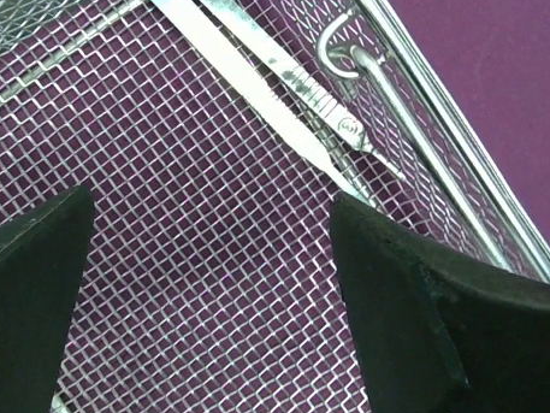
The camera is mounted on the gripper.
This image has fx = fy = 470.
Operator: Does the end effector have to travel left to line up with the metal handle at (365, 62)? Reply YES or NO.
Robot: NO
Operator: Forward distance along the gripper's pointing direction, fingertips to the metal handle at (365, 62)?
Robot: about 1.3 cm
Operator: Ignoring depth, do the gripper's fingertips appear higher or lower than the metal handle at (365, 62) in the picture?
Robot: lower
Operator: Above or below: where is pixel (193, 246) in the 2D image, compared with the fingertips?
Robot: below
